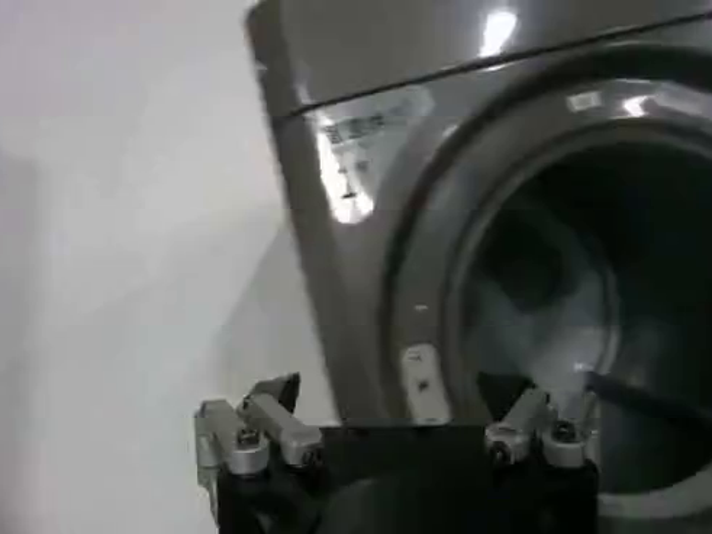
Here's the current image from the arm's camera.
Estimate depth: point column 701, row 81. Approximately 48.0 cm.
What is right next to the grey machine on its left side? A plain whitish surface is to the left of the machine.
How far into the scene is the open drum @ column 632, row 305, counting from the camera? That's 53.2 cm.
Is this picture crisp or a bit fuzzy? It is fairly blurry, with bright glare on the shiny surfaces.
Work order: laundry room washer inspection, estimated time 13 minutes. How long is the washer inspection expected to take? 13 minutes
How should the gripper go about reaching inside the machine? It should move in slowly through the middle of the opening, keeping clear of the rim.
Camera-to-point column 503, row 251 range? I'd say 50.0 cm.
